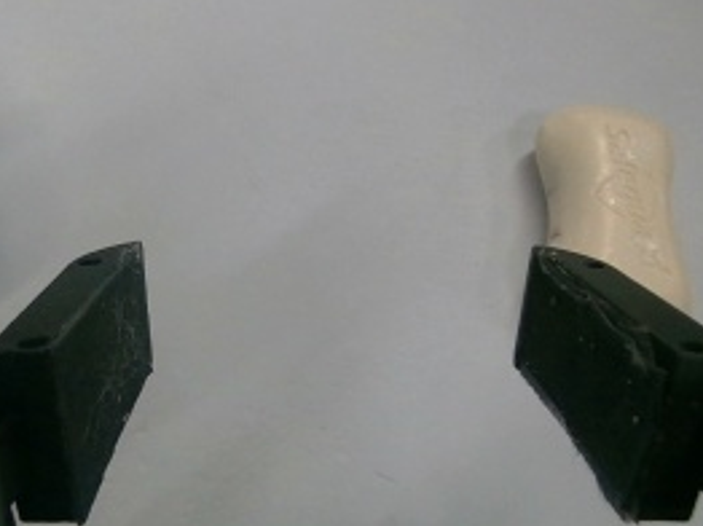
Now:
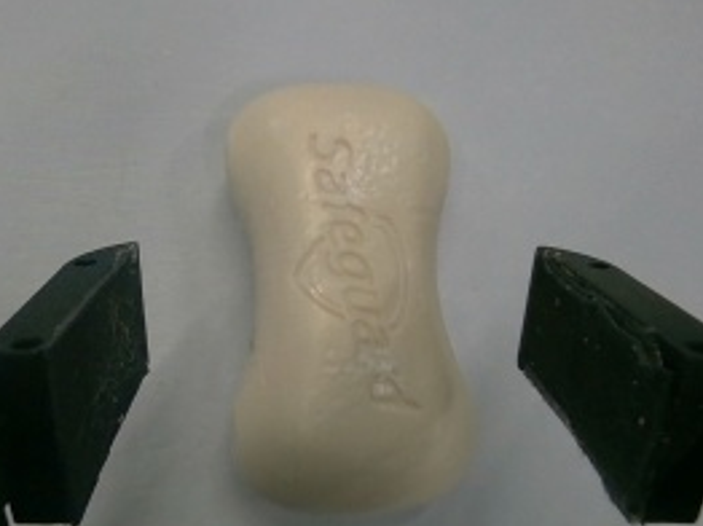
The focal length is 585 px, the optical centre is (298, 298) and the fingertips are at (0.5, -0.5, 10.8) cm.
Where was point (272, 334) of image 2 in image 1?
[576, 224]
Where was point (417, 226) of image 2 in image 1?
[663, 181]
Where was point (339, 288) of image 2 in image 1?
[623, 203]
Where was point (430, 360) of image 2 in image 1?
[675, 251]
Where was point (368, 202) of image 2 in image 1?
[638, 163]
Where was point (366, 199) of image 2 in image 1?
[637, 162]
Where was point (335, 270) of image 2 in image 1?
[619, 194]
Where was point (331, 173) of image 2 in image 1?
[617, 145]
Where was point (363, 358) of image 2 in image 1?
[637, 240]
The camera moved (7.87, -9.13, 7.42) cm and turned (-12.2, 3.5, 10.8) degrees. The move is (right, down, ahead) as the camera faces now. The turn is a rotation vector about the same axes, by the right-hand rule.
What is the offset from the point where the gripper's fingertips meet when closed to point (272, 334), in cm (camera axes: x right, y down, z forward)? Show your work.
In image 1: (576, 224)
Lens distortion: small
With the camera's turn undone = (576, 224) rotated by (12.2, -3.5, -10.8) degrees = (518, 46)
Shift in y = 46 - 334 = -288 px
Pixels from centre = 46 - 298 = -252 px
Depth = (focal length * move down - pixels from centre * move ahead) / shift = (585 * (-9.13) - (-252) * 7.42) / (-288) = (-5341.05 - (-1869.84)) / (-288) = -3471.21 / (-288) = 12.1 cm
Right of the camera = (x - centre x) * depth / focal length = (272 - 298) * 12.1 / 585 = -0.5 cm
Down from the camera = (y - centre y) * depth / focal length = (334 - 298) * 12.1 / 585 = 0.7 cm
From the fingertips = (right, down, depth) - fingertips = (-0.5, 0.7, 12.1) - (0.5, -0.5, 10.8) = (-1.0, 1.2, 1.3) cm
If I closed now, would that point be between the fingertips? maybe
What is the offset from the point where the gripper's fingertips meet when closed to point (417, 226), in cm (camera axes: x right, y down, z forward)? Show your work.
In image 1: (663, 181)
Lens distortion: small
With the camera's turn undone = (663, 181) rotated by (12.2, -3.5, -10.8) degrees = (601, -17)
Shift in y = -17 - 226 = -243 px
Pixels from centre = -17 - 298 = -315 px
Depth = (focal length * move down - pixels from centre * move ahead) / shift = (585 * (-9.13) - (-315) * 7.42) / (-243) = (-5341.05 - (-2337.3)) / (-243) = -3003.75 / (-243) = 12.4 cm
Right of the camera = (x - centre x) * depth / focal length = (417 - 298) * 12.4 / 585 = 2.5 cm
Down from the camera = (y - centre y) * depth / focal length = (226 - 298) * 12.4 / 585 = -1.5 cm
From the fingertips = (right, down, depth) - fingertips = (2.5, -1.5, 12.4) - (0.5, -0.5, 10.8) = (2.0, -1.0, 1.6) cm
If I closed now, would that point be between the fingertips? no
